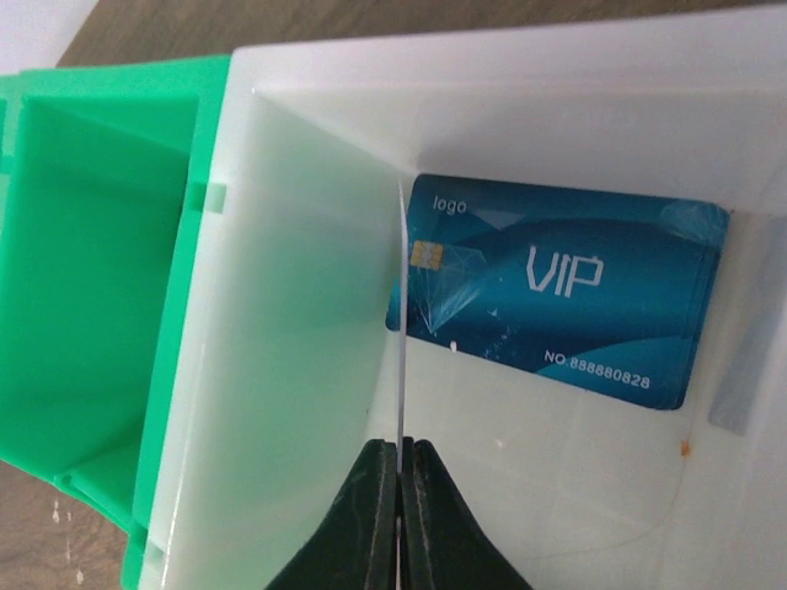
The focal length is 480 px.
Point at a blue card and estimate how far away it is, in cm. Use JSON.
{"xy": [578, 288], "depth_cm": 13.3}
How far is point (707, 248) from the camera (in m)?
0.119
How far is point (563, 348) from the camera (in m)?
0.135
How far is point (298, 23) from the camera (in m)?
0.211
